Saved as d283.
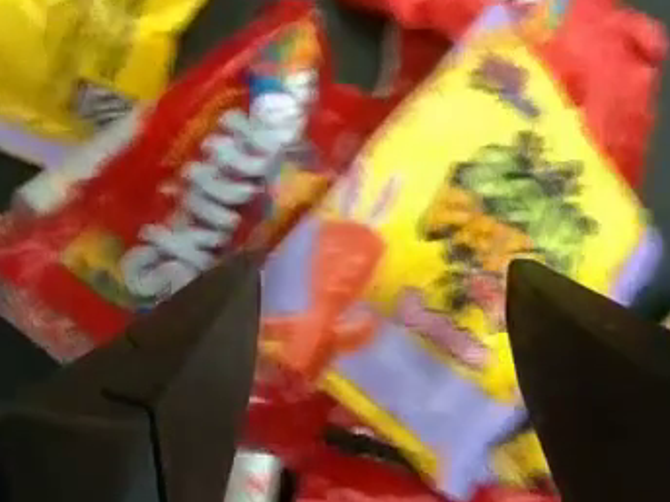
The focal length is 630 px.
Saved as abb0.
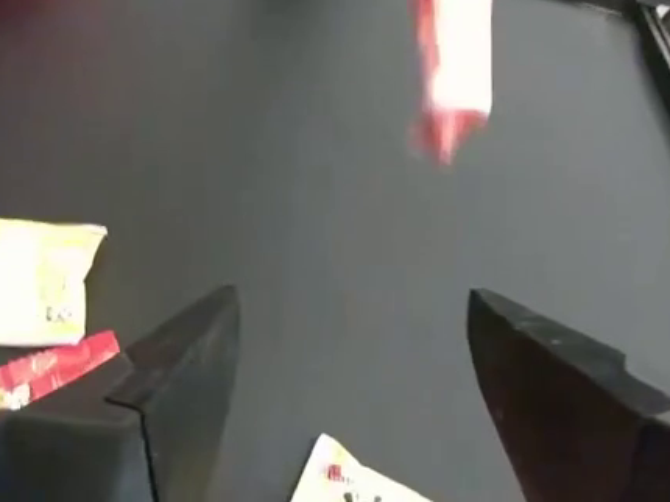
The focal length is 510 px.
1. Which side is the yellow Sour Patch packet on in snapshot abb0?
left
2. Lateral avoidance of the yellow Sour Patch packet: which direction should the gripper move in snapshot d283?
left
